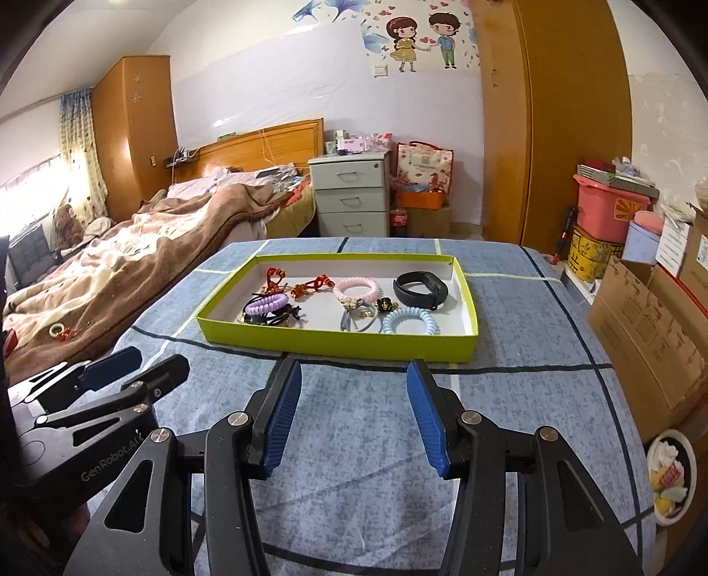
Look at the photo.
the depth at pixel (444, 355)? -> 218 millimetres
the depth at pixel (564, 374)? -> 185 millimetres
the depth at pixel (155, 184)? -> 1706 millimetres
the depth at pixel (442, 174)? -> 1447 millimetres
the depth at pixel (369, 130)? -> 1535 millimetres
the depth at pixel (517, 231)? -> 949 millimetres
